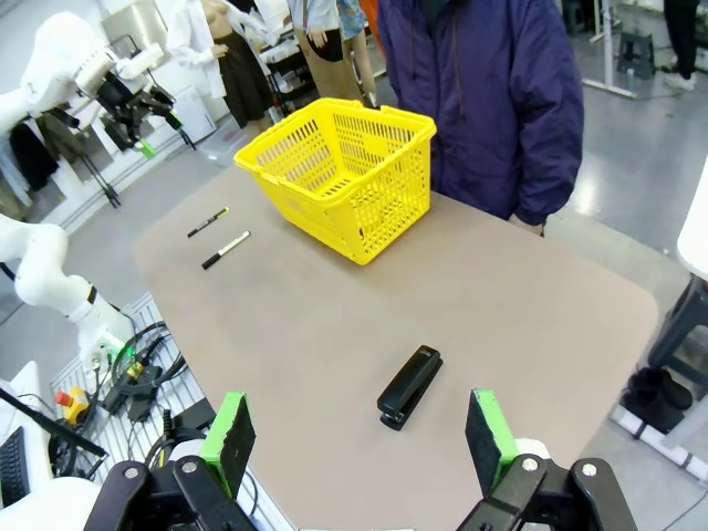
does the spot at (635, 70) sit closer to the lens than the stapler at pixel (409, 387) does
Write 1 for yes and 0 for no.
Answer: 0
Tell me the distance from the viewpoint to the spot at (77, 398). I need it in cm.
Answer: 84.1 centimetres
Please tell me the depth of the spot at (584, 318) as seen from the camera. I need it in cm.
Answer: 52.5 centimetres
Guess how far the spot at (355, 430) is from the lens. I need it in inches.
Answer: 20.7 inches
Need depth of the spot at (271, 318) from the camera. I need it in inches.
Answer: 28.1 inches
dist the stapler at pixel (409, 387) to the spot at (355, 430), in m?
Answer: 0.101 metres
